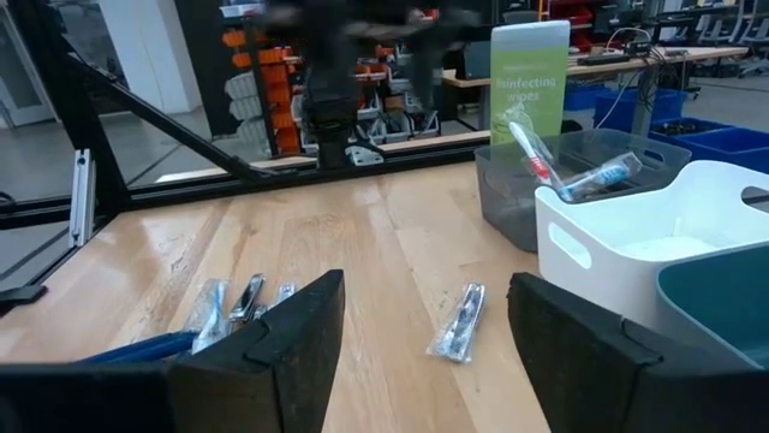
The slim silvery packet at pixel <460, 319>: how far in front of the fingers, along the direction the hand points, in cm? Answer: Roughly 18.1 cm
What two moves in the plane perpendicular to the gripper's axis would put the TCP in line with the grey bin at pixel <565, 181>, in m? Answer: Right: 0.185 m / down: 0.055 m
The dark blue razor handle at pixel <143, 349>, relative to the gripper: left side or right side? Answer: Left
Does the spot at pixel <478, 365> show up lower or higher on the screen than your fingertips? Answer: Lower
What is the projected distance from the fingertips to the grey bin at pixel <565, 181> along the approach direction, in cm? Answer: Roughly 31.9 cm
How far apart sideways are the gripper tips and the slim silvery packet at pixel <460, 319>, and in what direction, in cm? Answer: Right: 5.1 cm
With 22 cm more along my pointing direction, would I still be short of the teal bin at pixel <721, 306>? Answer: No
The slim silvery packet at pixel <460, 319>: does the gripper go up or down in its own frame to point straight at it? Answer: Down
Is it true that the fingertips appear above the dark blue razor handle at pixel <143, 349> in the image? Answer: Yes
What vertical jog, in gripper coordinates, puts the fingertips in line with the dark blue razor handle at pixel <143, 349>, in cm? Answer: Down: 15.2 cm
